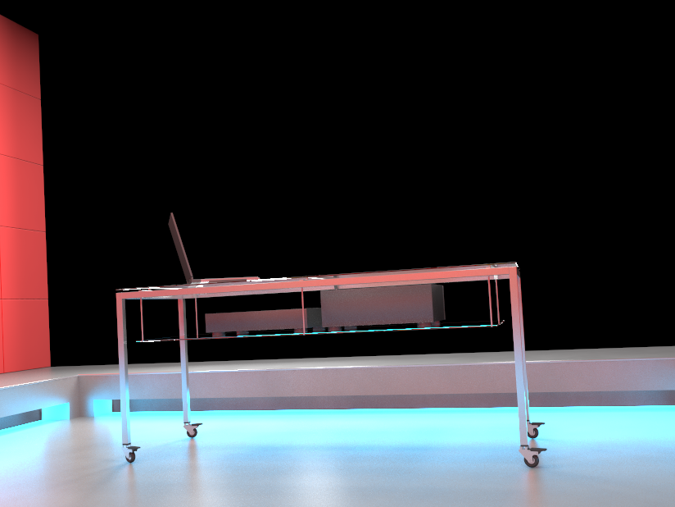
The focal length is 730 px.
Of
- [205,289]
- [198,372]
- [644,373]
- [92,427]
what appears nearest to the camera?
[205,289]

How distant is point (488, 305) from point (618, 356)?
95cm

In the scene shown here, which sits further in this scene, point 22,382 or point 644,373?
point 22,382

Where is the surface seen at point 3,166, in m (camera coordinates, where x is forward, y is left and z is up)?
(4.98, 2.31, 0.60)

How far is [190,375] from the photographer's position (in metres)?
4.11

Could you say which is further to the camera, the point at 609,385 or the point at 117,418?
the point at 117,418

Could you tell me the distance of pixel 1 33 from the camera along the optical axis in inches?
199

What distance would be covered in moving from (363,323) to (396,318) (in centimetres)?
13

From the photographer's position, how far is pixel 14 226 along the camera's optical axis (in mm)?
5025

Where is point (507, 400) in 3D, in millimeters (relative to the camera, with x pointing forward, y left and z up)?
(3838, -894, -776)

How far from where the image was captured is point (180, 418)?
13.1 feet

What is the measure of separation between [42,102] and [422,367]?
3.58 meters

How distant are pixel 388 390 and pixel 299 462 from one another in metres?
1.19

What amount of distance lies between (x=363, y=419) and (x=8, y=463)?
5.43 feet

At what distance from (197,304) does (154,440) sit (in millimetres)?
1743

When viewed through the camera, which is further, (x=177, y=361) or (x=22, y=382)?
(x=177, y=361)

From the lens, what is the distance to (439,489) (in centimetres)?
220

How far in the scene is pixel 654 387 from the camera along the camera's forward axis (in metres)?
3.47

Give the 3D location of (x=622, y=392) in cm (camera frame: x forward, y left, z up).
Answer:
(370, -143, -70)

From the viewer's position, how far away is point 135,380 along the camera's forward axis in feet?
13.8

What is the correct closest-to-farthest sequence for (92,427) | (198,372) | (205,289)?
(205,289), (92,427), (198,372)

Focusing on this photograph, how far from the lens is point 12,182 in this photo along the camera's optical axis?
505 centimetres

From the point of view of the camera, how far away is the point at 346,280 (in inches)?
104
